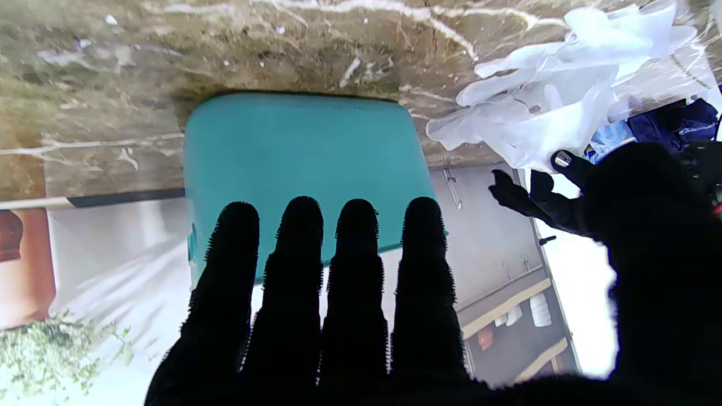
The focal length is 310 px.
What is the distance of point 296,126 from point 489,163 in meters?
0.927

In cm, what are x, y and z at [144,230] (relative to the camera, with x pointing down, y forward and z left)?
(4.8, 50.2, 33.7)

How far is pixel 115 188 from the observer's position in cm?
41.1

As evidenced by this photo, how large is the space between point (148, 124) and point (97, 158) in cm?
9.8

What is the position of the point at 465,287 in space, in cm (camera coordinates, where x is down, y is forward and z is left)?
(23.9, 85.7, -32.0)

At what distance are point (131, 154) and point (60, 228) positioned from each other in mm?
249

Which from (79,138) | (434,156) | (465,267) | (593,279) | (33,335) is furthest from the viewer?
(593,279)

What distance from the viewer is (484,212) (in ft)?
3.249

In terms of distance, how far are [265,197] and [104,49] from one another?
124 mm

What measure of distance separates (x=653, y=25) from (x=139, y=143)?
0.478 m

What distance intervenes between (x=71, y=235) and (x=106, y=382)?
0.222m

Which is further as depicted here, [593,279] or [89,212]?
[593,279]

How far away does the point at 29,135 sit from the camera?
0.783 ft

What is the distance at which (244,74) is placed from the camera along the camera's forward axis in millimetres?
223

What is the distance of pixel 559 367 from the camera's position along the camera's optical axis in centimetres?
104.2

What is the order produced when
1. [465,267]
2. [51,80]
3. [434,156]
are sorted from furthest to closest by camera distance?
1. [465,267]
2. [434,156]
3. [51,80]

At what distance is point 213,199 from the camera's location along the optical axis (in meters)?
0.223

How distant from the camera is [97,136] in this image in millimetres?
266

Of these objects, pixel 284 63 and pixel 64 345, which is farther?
pixel 64 345

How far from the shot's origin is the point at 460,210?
930 mm

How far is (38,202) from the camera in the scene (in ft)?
1.325

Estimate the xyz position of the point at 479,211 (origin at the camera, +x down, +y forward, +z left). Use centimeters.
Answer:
(3.2, 98.1, -40.9)

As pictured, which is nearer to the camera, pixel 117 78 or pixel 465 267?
pixel 117 78
